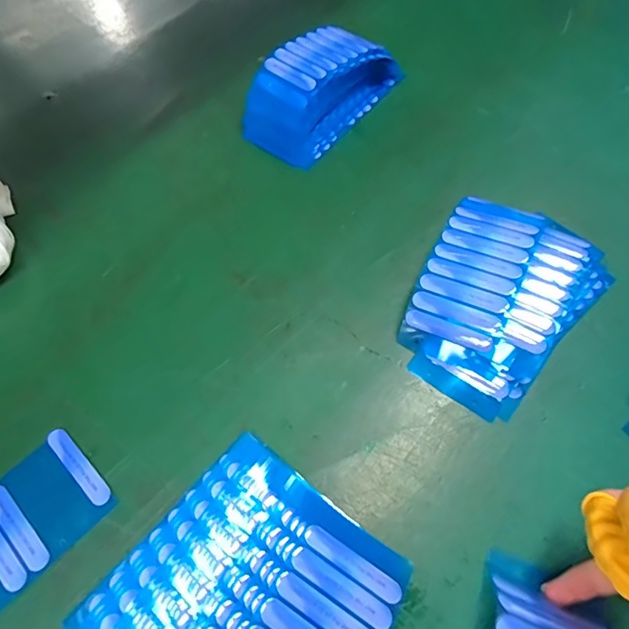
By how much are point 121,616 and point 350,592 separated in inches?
4.06

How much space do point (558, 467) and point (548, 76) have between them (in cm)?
34.8

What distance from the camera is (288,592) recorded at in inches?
8.21

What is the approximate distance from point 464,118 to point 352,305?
208mm

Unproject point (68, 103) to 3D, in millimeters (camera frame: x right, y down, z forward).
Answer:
(-216, -185, 410)

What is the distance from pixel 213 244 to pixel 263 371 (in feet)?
0.338

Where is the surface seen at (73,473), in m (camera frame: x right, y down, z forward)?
(-0.127, 0.084, 0.247)

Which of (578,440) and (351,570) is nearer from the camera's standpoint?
(351,570)

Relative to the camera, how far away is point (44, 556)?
0.754 feet

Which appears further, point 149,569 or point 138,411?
point 138,411

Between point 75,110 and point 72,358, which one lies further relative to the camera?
point 75,110

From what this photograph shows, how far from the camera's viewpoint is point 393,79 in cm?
41.1

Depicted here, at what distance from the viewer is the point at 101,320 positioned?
29.8 centimetres

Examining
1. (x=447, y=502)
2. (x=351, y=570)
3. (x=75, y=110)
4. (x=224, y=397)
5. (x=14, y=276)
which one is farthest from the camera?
(x=75, y=110)

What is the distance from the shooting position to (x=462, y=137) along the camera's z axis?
382mm

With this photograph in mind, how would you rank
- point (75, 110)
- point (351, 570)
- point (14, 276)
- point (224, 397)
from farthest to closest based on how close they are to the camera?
point (75, 110)
point (14, 276)
point (224, 397)
point (351, 570)

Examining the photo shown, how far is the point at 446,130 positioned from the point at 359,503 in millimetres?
300

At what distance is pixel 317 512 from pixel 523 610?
9.9 centimetres

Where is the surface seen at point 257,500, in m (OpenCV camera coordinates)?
(-0.028, 0.093, 0.233)

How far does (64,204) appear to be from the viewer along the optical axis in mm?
346

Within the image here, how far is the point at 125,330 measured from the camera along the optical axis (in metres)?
0.293

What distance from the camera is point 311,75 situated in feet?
1.143

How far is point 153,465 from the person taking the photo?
25.2 cm
